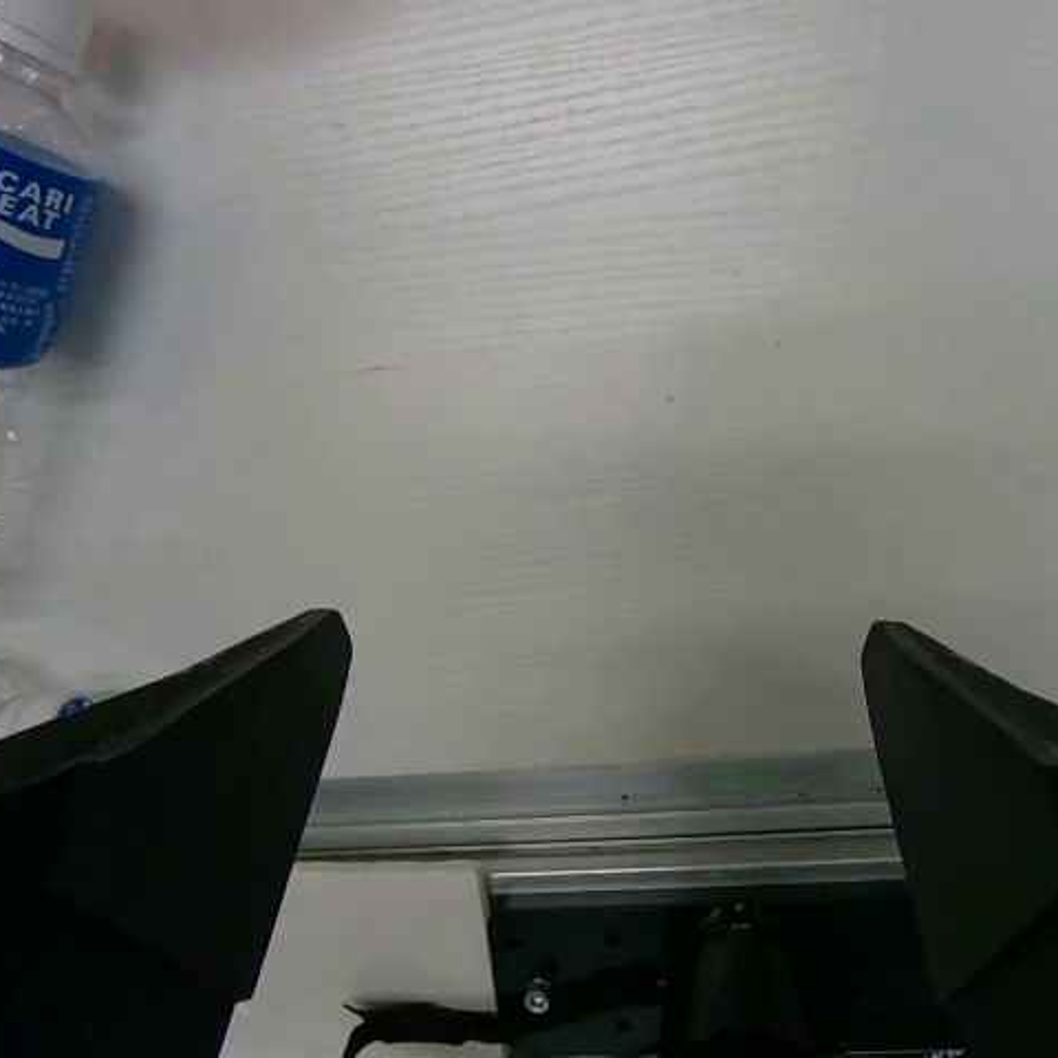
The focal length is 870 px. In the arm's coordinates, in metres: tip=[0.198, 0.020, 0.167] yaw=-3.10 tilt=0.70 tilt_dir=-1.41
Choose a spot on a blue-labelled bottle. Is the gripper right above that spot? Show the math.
Blue-labelled bottle: pixel (1, 243)
Going straight down, the gripper lands at: (668, 501)
Gap right in the picture ~ -0.202 m
Gap up in the picture ~ 0.083 m
Picture right, in the arm's axes = (cos(yaw), sin(yaw)) = (cos(-3.10), sin(-3.10)) = (-0.999, -0.042)
Picture up, in the arm's axes = (-sin(yaw), cos(yaw)) = (0.042, -0.999)
Move = gap right * picture right + gap up * picture up = -0.202 * (-0.999, -0.042) + 0.083 * (0.042, -0.999) = (0.205, -0.074) m
New position = tip + move = (0.198, 0.020) + (0.205, -0.074) = (0.403, -0.054) m
Length of the move = sqrt(0.205**2 + (-0.074)**2) = 0.218 m
Lined up (within 0.02 m)? 0.218 >= 0.02, so no
